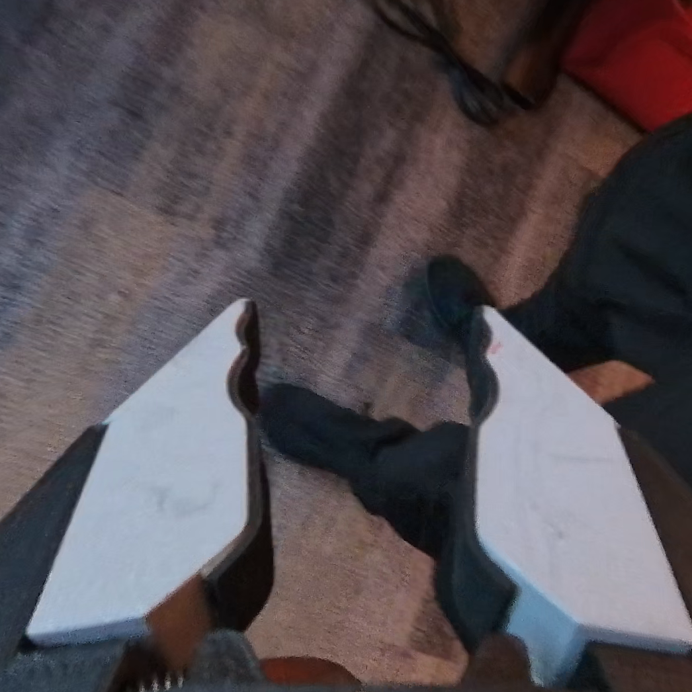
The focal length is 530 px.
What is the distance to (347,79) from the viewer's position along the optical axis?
944mm

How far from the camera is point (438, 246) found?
0.983 m

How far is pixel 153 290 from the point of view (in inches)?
33.06

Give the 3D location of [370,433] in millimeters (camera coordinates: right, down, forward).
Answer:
(39, 132, 791)

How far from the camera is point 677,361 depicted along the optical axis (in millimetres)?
312

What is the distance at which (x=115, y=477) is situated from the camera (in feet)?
0.271

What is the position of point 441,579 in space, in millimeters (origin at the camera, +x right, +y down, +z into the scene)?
(90, 217, 486)

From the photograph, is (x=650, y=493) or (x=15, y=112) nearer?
(x=650, y=493)

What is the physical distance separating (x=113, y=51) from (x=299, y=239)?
390 millimetres

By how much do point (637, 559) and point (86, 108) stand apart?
946 mm

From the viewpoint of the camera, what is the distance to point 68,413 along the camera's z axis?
798 millimetres

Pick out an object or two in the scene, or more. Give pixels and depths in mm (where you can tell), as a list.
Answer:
- dark cloth (371, 452)
- carpet (6, 205): 787 mm

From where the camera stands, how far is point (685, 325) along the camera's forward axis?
329 mm

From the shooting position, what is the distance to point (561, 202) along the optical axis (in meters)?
1.066

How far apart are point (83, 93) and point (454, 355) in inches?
28.78

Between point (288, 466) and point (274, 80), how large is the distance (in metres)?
0.645
